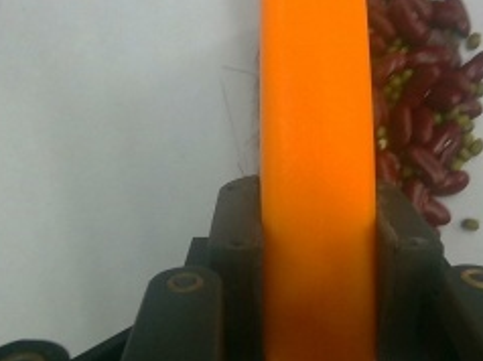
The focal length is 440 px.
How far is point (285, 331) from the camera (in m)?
0.078
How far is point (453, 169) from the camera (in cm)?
14.6
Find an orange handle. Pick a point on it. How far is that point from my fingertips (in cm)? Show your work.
Where the fingertips would meet: pixel (308, 244), depth ≈ 11.2 cm
Orange handle: pixel (317, 104), depth ≈ 7.8 cm
Forward = object depth - fingertip depth = 7.8 - 11.2 = -3.4 cm
Right of the fingertips ≈ -0.1 cm
Down from the fingertips ≈ -2.7 cm
Straight-line distance = √(forward² + right² + down²) = √((-3.4)² + (-0.1)² + (-2.7)²) = 4.3 cm
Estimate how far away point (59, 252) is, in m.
0.156
